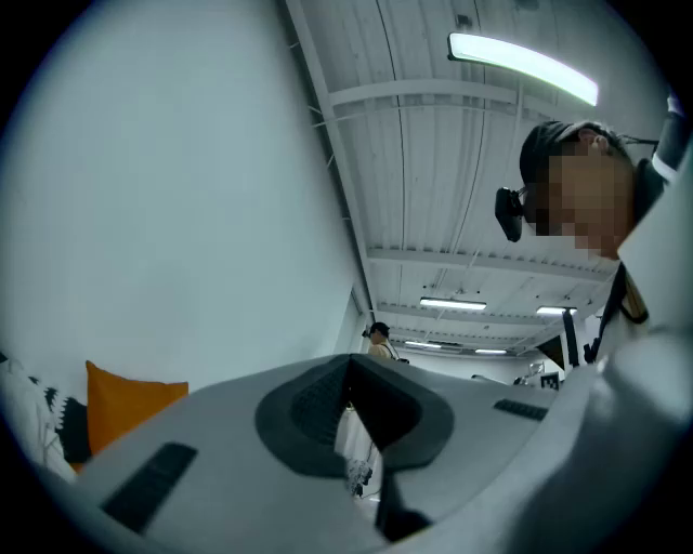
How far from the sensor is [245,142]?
55.3 cm

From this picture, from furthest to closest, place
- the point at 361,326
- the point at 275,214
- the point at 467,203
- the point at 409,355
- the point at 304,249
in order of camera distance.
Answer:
1. the point at 409,355
2. the point at 361,326
3. the point at 467,203
4. the point at 304,249
5. the point at 275,214

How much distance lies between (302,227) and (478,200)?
65.39 inches

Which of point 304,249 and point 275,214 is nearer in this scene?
point 275,214

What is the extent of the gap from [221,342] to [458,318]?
3.85 meters

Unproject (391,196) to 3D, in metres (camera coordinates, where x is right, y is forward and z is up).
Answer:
(0.473, 1.536, 0.842)

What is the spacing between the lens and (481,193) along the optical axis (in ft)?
3.85

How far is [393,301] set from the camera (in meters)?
3.31

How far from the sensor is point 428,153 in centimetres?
109.1

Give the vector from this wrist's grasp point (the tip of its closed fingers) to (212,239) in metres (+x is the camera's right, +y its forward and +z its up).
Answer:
(-0.533, 0.420, 0.206)

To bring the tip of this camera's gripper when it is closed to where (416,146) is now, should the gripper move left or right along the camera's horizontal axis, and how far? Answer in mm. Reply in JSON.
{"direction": "right", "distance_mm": 587}

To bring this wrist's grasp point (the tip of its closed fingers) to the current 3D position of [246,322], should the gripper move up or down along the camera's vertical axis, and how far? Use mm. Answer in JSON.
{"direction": "down", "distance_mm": 171}

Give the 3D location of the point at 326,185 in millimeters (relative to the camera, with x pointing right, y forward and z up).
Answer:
(-167, 1316, 818)

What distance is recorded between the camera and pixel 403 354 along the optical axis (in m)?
5.08

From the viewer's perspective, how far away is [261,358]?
0.82 metres

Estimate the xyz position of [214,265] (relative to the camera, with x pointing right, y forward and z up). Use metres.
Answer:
(-0.527, 0.553, 0.050)

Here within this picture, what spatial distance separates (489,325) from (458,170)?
12.568 feet

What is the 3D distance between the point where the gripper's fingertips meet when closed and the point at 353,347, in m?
3.26

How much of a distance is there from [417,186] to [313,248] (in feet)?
3.78

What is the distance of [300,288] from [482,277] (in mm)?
2548

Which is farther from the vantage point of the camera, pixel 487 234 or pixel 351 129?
pixel 487 234

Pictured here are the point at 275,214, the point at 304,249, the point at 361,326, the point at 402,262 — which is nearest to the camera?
the point at 275,214

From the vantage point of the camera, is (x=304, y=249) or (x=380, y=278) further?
(x=380, y=278)

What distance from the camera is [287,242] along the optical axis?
967mm

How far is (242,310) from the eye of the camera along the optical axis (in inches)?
27.34

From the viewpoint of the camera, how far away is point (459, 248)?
5.794 ft

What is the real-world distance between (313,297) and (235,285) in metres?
0.72
